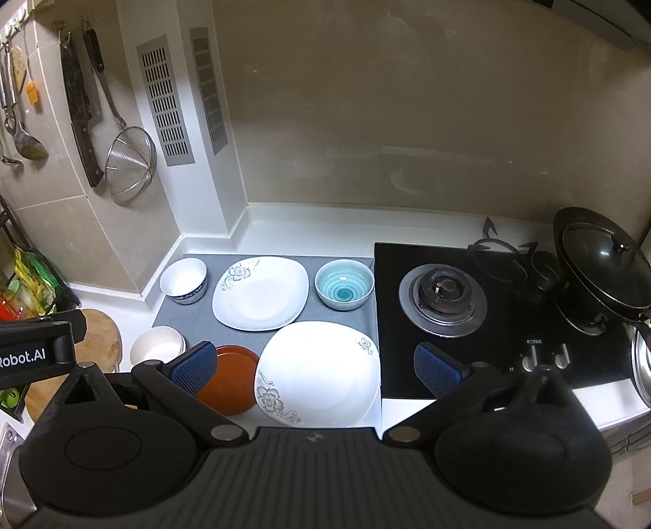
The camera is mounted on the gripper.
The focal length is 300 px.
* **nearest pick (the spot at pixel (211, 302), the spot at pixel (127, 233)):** The spot at pixel (127, 233)
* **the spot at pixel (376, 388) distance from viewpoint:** 0.491 metres
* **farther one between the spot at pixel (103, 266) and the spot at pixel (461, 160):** The spot at pixel (461, 160)
